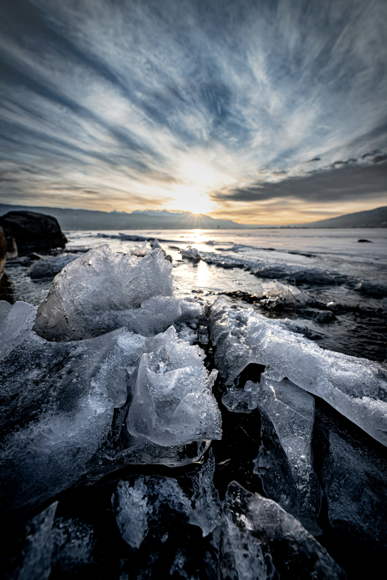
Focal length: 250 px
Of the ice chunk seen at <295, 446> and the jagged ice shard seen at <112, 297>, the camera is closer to the ice chunk.
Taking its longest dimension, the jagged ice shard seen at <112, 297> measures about 326 millimetres.
